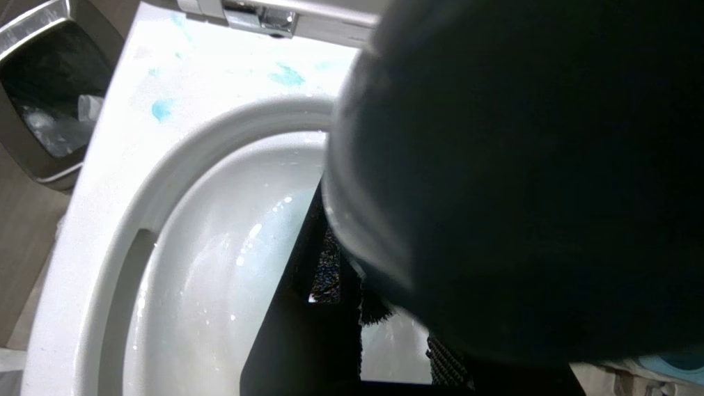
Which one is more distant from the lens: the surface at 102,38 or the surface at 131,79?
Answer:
The surface at 102,38
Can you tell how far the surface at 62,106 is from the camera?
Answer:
619 mm
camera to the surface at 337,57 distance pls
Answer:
377 mm
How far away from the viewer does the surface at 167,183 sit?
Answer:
382 mm
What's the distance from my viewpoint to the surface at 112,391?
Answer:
359 mm
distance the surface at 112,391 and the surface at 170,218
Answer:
150 mm
